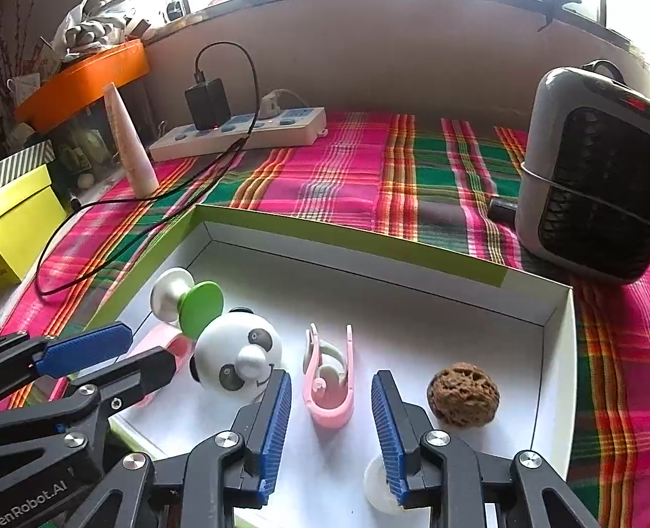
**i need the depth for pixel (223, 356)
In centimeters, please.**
Approximately 13.1 cm

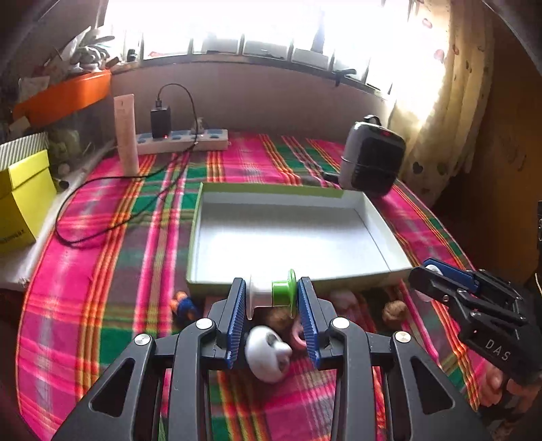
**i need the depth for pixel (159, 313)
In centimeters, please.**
Approximately 16.1 cm

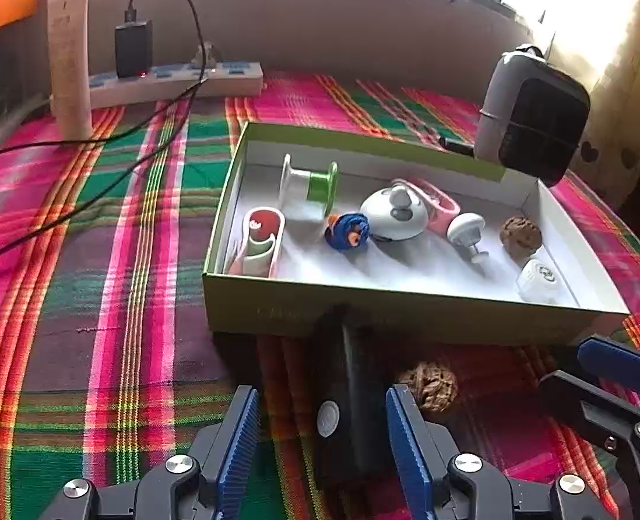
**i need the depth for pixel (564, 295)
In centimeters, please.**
Approximately 21.4 cm

